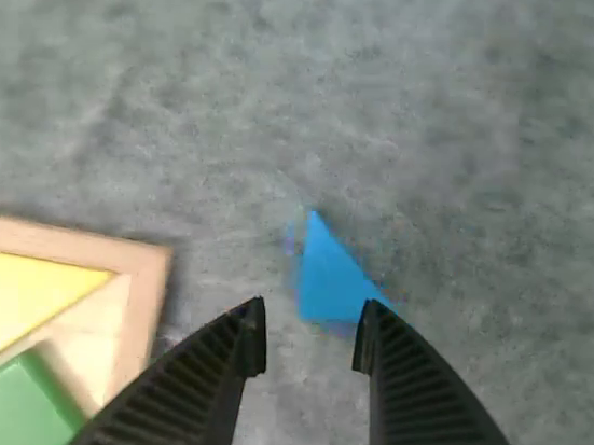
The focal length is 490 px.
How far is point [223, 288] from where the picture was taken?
0.160 m
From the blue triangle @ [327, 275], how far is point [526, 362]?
0.077 m
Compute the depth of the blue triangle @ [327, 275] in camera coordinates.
0.158 m
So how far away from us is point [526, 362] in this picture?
0.170 m
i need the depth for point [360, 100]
0.162 m
